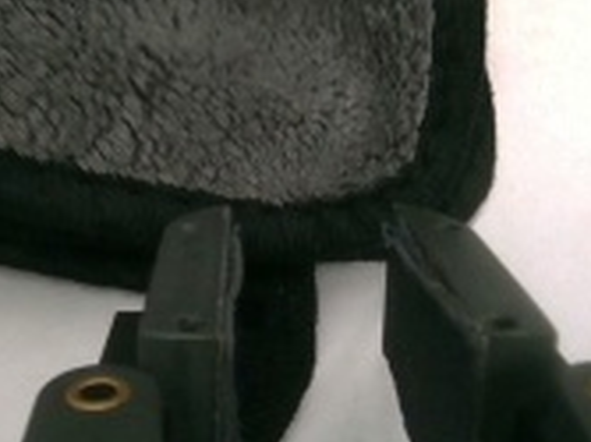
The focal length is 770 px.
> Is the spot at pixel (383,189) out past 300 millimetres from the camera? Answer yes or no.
no
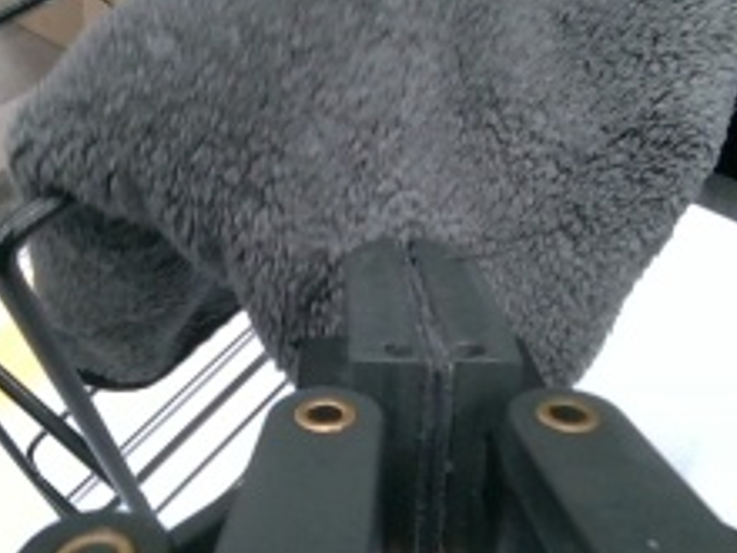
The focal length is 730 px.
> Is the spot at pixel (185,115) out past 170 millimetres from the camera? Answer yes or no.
no
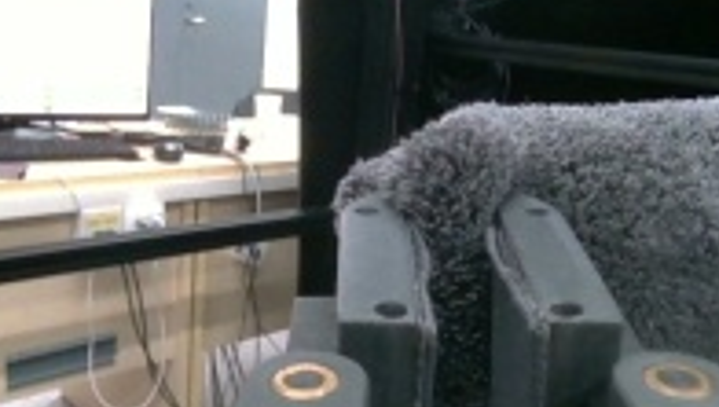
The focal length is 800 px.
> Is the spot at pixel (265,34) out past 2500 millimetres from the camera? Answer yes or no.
yes
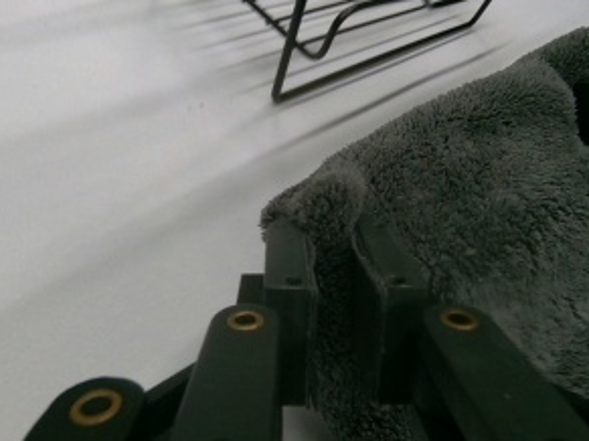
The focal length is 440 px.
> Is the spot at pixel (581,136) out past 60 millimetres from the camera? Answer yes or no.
yes
